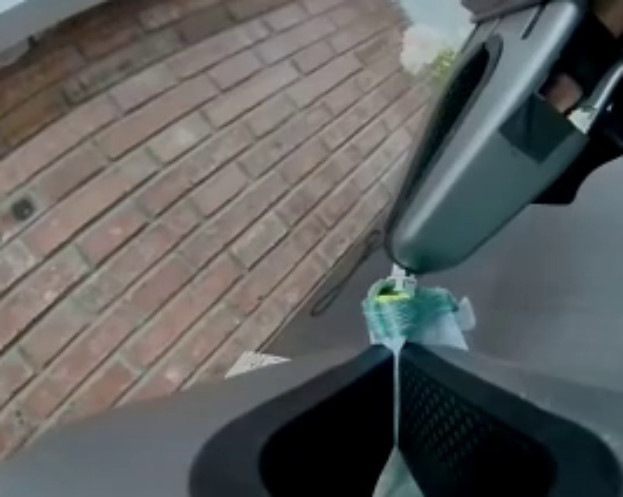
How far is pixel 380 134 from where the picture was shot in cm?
82.8

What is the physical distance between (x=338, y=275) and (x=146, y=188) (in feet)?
1.261

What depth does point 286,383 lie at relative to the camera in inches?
3.75

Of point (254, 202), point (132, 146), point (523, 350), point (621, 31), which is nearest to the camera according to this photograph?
point (621, 31)

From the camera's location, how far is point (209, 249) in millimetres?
651

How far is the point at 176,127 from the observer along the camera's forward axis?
627 millimetres

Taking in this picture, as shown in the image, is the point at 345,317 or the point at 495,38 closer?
the point at 495,38

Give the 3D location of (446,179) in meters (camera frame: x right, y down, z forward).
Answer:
(0.040, -0.020, 0.100)

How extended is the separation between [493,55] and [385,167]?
29.63 inches

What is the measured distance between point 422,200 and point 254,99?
66.6 centimetres

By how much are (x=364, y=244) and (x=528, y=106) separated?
0.663 meters

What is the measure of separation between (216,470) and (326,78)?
82.7 centimetres

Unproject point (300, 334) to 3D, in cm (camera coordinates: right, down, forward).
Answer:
(-2.0, 14.8, 63.4)

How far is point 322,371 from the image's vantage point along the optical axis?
10.4 cm

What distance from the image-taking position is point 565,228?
1.185 ft

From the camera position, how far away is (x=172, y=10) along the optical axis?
60.9 centimetres

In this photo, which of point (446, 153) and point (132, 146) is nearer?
point (446, 153)

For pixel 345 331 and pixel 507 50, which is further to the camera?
pixel 345 331

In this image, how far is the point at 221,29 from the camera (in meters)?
0.655

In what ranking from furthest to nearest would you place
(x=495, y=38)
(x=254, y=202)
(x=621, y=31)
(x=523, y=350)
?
(x=254, y=202) > (x=523, y=350) > (x=495, y=38) > (x=621, y=31)

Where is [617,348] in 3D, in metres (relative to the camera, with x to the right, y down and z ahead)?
(0.246, 0.099, 0.232)

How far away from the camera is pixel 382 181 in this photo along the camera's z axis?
2.702ft

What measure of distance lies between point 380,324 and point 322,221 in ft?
2.082
